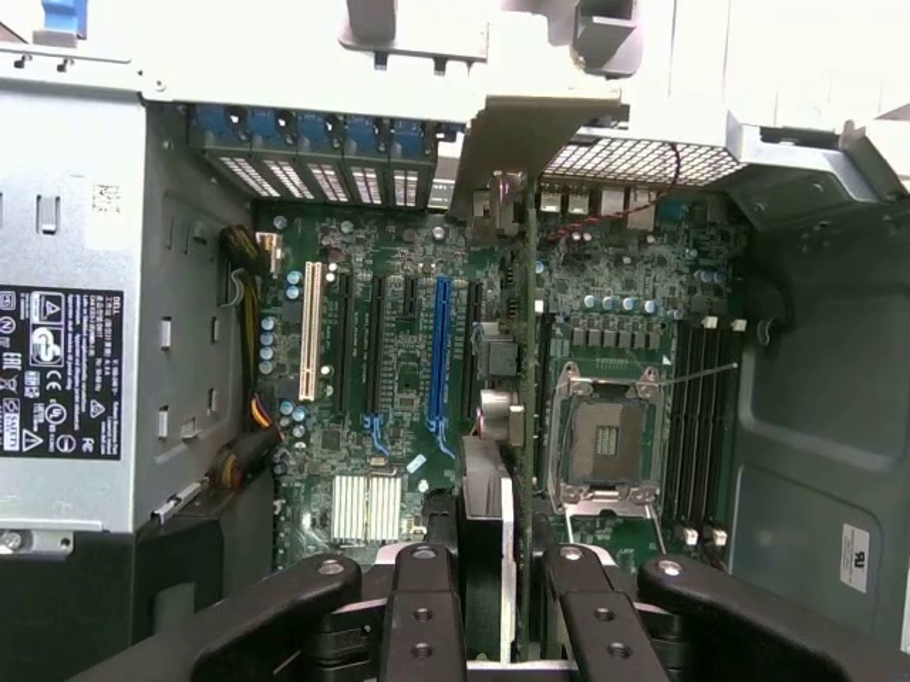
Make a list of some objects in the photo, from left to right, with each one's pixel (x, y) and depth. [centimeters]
1. white expansion slot: [313, 274], 34.2 cm
2. black RAM slot: [346, 284], 34.9 cm
3. black RAM slot: [378, 287], 35.6 cm
4. green motherboard: [383, 331], 35.9 cm
5. black RAM slot: [410, 296], 35.8 cm
6. blue expansion slot: [437, 412], 36.2 cm
7. black RAM slot: [475, 289], 36.2 cm
8. black RAM slot: [546, 320], 36.4 cm
9. black RAM slot: [684, 343], 37.6 cm
10. black RAM slot: [688, 397], 37.8 cm
11. black RAM slot: [691, 453], 38.0 cm
12. black RAM slot: [704, 453], 38.0 cm
13. black RAM slot: [731, 348], 37.8 cm

